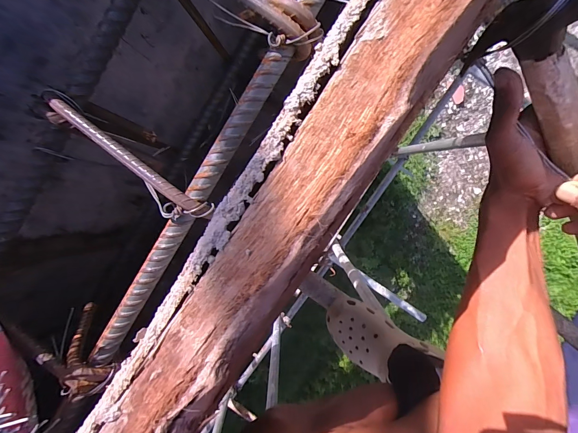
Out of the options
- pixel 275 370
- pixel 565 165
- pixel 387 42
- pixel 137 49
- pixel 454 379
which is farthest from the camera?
pixel 275 370

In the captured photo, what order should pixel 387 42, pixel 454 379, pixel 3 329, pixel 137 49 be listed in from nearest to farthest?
pixel 387 42, pixel 3 329, pixel 454 379, pixel 137 49

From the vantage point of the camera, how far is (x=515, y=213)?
0.949ft

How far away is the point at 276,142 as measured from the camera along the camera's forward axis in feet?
0.423

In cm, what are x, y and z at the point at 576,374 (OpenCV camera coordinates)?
(32.0, 17.6, 33.1)

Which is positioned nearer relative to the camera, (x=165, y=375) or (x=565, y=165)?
(x=165, y=375)

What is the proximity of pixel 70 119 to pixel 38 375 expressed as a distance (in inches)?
9.37

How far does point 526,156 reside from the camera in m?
0.275

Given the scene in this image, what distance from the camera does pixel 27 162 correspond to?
1.007 ft

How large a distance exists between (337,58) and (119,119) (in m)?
0.237

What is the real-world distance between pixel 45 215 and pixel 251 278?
348 mm

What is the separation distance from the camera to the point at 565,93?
0.251m

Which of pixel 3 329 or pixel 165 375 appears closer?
pixel 165 375

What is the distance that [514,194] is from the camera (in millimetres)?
289

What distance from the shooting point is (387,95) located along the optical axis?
0.124 m

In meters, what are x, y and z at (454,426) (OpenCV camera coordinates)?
(0.141, 0.178, 0.253)

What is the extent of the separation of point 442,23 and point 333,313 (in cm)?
51.2

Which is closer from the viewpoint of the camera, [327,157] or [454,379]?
[327,157]

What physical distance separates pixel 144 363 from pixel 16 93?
276 mm

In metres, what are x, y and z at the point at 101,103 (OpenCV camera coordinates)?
(-0.216, -0.131, 0.343)

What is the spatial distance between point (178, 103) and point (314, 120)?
41.8 cm

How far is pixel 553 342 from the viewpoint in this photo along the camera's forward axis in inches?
9.98

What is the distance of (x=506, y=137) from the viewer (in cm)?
27.4
